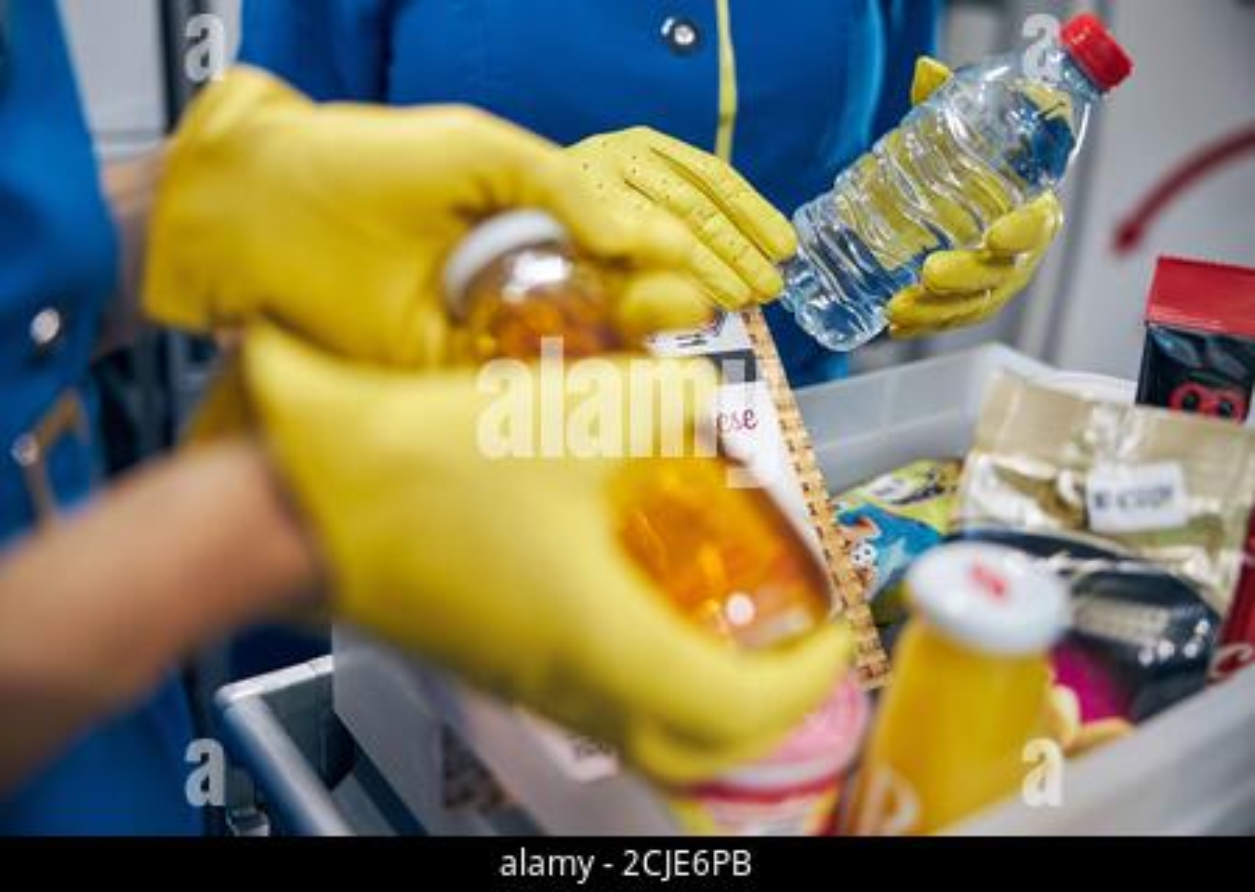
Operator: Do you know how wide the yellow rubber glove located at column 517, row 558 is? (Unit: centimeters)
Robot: 10.2cm
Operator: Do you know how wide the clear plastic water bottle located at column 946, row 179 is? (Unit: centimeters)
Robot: 6.3cm
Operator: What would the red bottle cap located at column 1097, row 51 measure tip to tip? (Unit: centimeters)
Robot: 3.1cm
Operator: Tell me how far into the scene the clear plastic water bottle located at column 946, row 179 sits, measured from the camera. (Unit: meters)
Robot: 0.909m
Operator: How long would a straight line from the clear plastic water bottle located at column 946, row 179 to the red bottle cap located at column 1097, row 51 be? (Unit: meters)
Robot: 0.164m
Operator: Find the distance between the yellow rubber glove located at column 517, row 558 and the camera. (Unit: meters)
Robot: 0.529m
